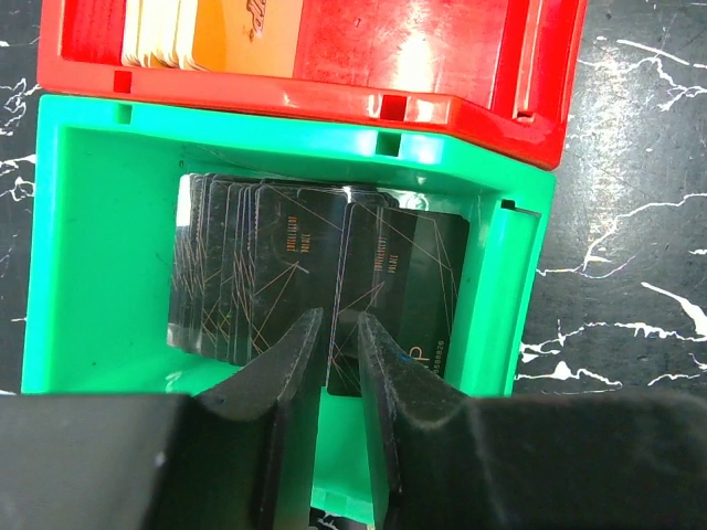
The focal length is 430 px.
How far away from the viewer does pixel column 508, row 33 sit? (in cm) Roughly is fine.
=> approximately 17 cm
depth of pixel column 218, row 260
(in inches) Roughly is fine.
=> approximately 8 in
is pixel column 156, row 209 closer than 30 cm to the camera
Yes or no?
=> yes
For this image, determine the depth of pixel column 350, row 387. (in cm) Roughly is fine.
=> approximately 19 cm
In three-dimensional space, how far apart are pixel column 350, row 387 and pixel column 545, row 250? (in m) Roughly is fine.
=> approximately 0.10 m
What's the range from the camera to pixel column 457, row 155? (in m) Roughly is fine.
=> approximately 0.12 m
